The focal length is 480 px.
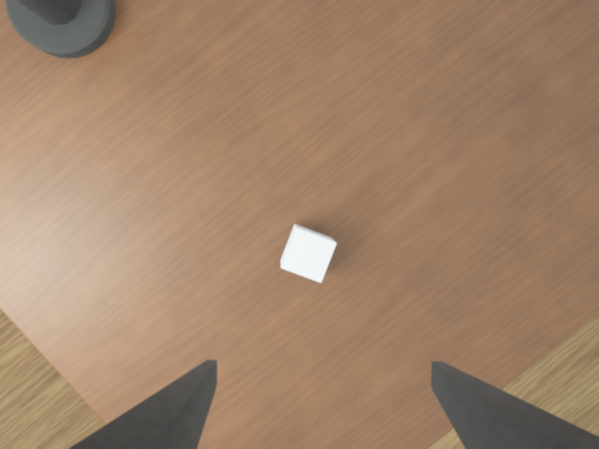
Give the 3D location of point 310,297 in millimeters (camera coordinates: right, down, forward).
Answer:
(11, 73, 473)

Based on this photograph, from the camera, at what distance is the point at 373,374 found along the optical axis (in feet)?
1.587

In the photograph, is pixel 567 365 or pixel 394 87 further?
pixel 567 365

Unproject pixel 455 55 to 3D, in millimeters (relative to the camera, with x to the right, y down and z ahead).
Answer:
(150, -162, 459)

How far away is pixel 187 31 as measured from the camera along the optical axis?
445mm

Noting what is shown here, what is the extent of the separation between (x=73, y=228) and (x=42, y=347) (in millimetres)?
121

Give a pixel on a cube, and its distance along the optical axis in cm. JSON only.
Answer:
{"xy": [307, 253], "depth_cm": 43.0}

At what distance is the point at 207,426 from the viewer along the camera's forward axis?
1.574ft

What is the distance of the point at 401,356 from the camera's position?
0.484m

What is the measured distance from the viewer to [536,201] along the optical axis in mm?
476

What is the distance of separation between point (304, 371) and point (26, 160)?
1.100 ft

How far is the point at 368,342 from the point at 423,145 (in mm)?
203

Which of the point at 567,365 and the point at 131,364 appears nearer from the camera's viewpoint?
the point at 131,364

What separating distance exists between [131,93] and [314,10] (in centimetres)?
18.9

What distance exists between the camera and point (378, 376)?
0.484 m

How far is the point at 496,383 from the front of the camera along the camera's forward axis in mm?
491

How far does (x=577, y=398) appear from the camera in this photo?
1499mm
